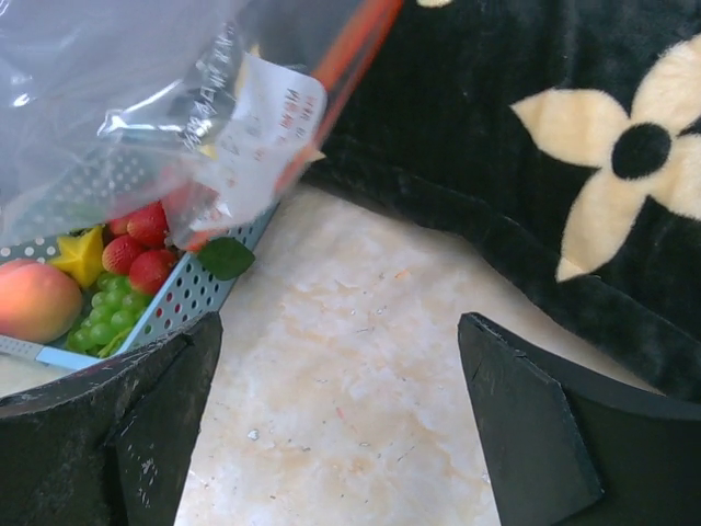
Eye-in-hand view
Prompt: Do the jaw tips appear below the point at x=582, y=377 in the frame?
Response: No.

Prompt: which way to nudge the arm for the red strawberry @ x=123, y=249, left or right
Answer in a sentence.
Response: From the hand's current position, the red strawberry @ x=123, y=249 is to the left.

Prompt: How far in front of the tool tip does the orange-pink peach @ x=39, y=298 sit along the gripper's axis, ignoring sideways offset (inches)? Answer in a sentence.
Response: Only counting the approach direction, the orange-pink peach @ x=39, y=298 is forward of the fingertip plane by 5.2in.

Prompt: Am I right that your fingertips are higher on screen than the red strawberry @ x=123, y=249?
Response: No.

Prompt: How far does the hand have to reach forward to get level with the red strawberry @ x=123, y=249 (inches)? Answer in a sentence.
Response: Measured along the approach axis, the fingertips are short of the red strawberry @ x=123, y=249 by 6.8in.

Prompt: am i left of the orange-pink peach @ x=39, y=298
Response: no

